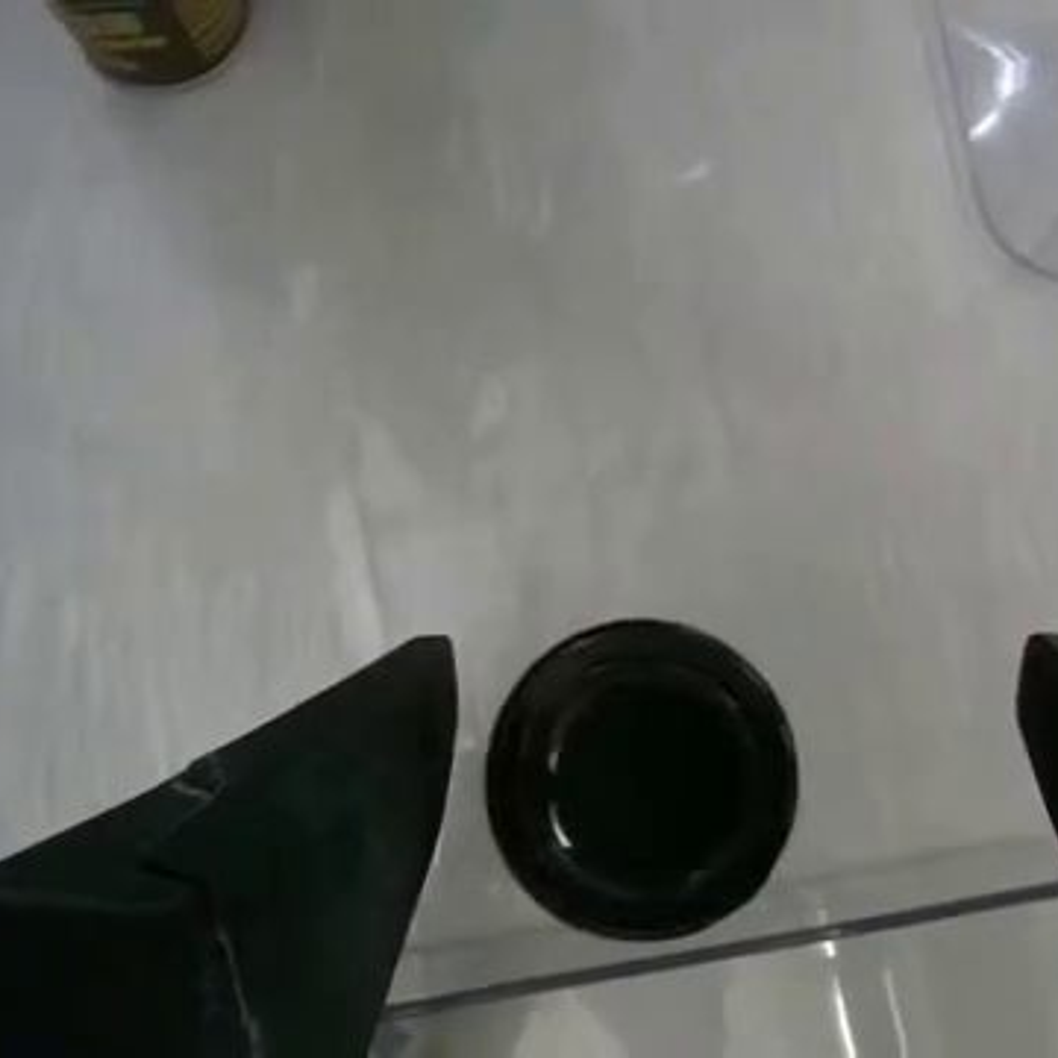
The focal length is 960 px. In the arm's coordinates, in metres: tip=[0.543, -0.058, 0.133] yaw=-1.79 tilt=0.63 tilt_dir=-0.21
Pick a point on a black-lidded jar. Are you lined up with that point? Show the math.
Black-lidded jar: at (639, 777)
Where the gripper would land if lowered straight down: (743, 711)
Gap right in the picture: about -0.014 m
Gap up in the picture: about -0.009 m
Picture right, in the arm's axes = (cos(yaw), sin(yaw)) = (cos(-1.79), sin(-1.79)) = (-0.217, -0.976)
Picture up, in the arm's axes = (-sin(yaw), cos(yaw)) = (0.976, -0.217)
Move = gap right * picture right + gap up * picture up = -0.014 * (-0.217, -0.976) + (-0.009) * (0.976, -0.217) = (-0.006, 0.016) m
Goal = tip + move = (0.543, -0.058) + (-0.006, 0.016) = (0.537, -0.042) m
Distance to move = sqrt((-0.006)^2 + 0.016^2) = 0.017 m
Lined up (within 0.02 m)? 0.017 < 0.02, so yes
